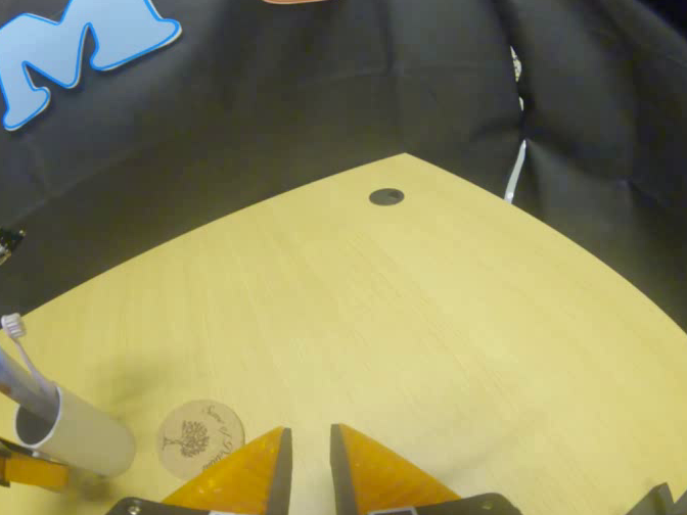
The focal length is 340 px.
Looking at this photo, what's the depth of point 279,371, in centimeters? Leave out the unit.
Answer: 28.1
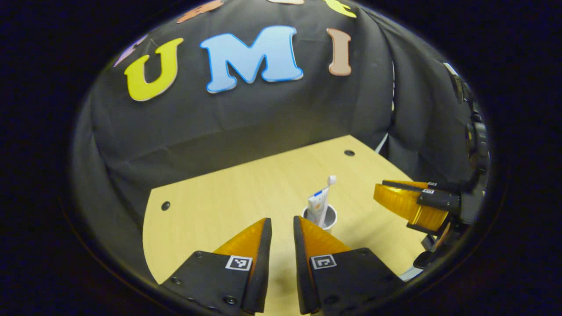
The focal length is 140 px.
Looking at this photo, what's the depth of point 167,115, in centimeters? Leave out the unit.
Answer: 38.2
